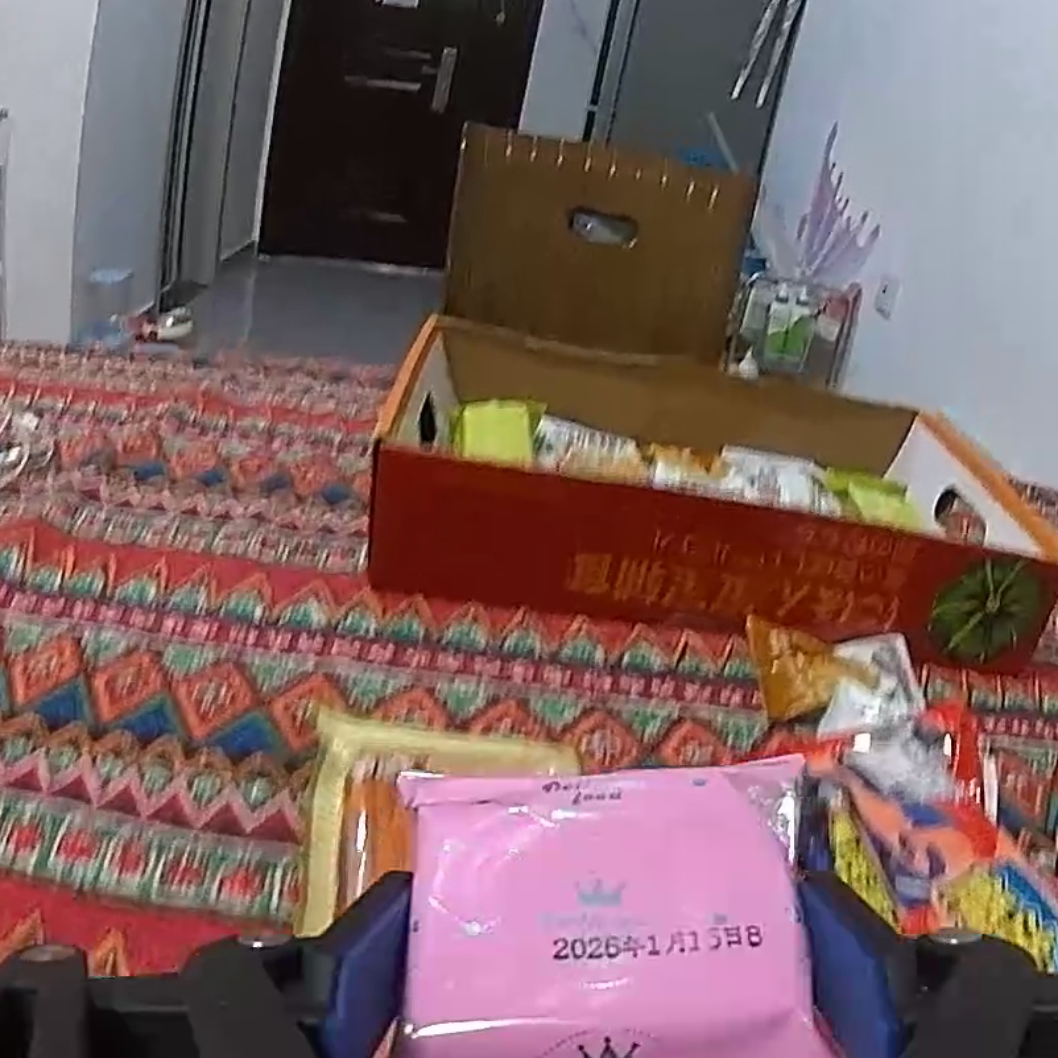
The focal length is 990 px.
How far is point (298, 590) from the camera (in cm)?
40.7
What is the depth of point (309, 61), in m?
3.826
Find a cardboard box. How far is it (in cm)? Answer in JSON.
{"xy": [595, 264], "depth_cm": 119.6}
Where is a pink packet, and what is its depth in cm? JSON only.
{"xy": [610, 961], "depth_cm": 12.7}
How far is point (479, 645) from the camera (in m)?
0.397
